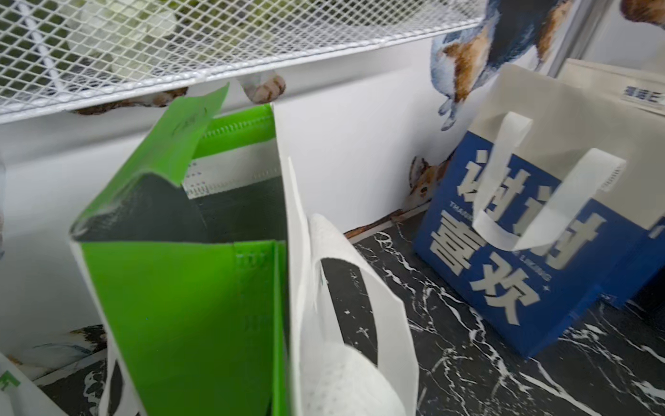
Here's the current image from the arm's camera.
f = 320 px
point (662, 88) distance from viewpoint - 401 mm
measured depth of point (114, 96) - 155 mm
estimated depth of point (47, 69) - 133 mm
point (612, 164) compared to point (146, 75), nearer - point (146, 75)
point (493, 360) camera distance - 411 mm
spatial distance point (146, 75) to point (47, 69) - 43 mm
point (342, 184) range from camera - 486 mm
